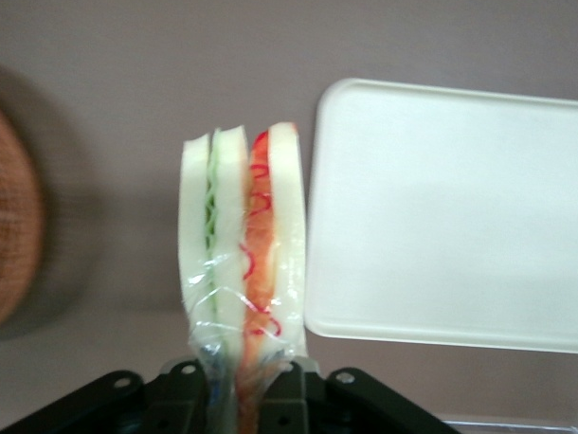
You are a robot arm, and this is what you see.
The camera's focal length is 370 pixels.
Relative to the camera, the spot at pixel <481, 201> sits at a depth of 38 centimeters.
Looking at the spot at pixel <212, 69> and the spot at pixel <56, 370>, the one further back is the spot at pixel <56, 370>.
The distance from the camera to the spot at pixel <267, 72> is 35 centimeters.
The depth of the spot at pixel <519, 238> is 38 centimeters.
Seen from the camera, the spot at pixel <353, 192> lies at a depth of 37 centimeters.
The camera sees the spot at pixel <510, 208> at a depth of 38 centimeters.
From the spot at pixel <481, 201> to the spot at pixel <212, 69> it is 30 centimeters.
